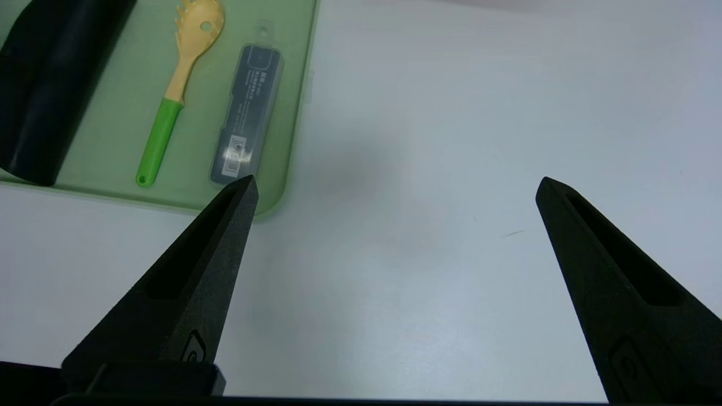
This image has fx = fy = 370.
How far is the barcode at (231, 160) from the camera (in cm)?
30.7
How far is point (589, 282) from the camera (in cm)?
8.8
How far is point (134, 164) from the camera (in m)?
0.31
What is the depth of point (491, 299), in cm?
31.4
